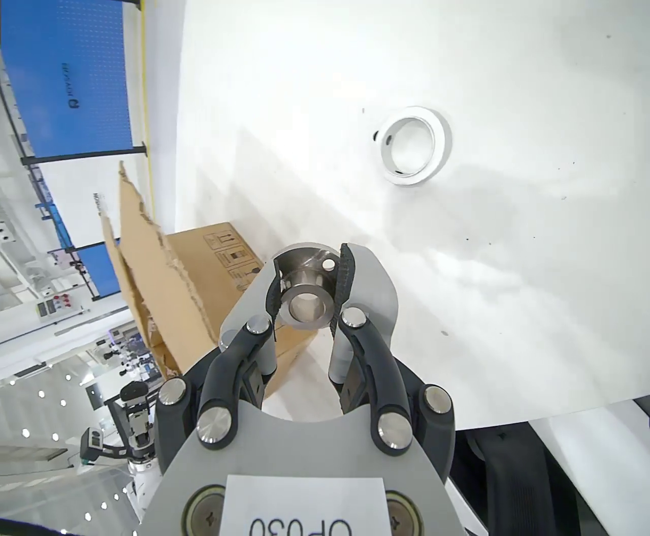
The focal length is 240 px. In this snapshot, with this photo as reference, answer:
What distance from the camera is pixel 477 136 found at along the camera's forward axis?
13.9 centimetres

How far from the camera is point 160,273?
0.214 meters

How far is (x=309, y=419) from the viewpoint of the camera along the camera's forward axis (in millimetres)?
437

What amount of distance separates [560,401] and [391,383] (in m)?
0.179

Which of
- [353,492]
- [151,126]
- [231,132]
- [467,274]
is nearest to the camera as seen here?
[353,492]

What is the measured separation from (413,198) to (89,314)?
4.813 m

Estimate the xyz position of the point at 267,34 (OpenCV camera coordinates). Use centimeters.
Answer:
(-4.3, -22.3, 22.8)

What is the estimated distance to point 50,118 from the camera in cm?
201.4

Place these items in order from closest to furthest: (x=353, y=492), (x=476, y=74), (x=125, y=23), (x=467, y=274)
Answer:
(x=353, y=492)
(x=476, y=74)
(x=467, y=274)
(x=125, y=23)

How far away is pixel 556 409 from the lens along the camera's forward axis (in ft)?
0.482

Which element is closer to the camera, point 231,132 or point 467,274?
point 467,274

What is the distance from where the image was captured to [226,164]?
0.363 metres

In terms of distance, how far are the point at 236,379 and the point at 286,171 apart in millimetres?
241

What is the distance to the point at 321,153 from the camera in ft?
0.751

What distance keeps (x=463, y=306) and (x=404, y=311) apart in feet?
0.172

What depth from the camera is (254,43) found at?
24.5 centimetres

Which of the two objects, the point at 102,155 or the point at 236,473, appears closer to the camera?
the point at 236,473

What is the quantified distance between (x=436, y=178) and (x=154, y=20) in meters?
2.691

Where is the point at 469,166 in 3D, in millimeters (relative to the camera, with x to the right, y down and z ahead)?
(100, -58, 147)

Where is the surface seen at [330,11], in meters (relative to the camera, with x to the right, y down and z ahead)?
(0.015, -0.194, 0.176)

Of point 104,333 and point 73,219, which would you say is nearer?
point 73,219

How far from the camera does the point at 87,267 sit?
11.050 ft

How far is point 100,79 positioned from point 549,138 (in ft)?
10.613
